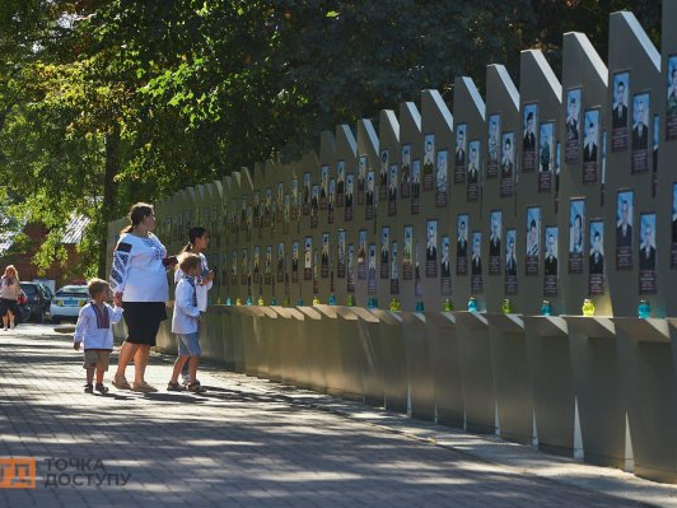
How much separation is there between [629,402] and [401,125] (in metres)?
6.40

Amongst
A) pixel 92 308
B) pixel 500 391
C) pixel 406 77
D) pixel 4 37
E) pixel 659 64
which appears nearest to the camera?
pixel 659 64

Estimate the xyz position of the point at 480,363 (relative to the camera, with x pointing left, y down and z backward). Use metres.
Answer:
(-1.16, 0.90, -16.31)

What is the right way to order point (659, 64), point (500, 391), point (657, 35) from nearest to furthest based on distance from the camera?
point (659, 64) → point (500, 391) → point (657, 35)

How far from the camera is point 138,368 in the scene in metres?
21.3

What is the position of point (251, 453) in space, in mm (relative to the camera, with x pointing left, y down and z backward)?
(596, 1366, -13620)

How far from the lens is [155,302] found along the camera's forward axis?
21.4 meters

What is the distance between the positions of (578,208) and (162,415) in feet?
16.1

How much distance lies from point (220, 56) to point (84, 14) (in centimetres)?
1284

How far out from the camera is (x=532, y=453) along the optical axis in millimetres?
14470

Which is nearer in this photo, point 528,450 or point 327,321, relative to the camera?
point 528,450

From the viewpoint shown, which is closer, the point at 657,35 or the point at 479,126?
the point at 479,126

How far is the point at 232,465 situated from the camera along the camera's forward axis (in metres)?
12.8

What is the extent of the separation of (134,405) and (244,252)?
844cm

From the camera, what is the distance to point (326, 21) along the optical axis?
25767 millimetres

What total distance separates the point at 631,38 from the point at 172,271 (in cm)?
2097

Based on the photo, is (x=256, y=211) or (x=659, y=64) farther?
(x=256, y=211)

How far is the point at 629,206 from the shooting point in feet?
43.0

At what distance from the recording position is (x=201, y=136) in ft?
96.3

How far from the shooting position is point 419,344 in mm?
18059

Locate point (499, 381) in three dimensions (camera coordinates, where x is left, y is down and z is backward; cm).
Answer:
(-127, 101, -1573)

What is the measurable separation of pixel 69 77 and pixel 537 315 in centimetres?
2804

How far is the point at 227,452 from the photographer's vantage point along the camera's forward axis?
1364 cm
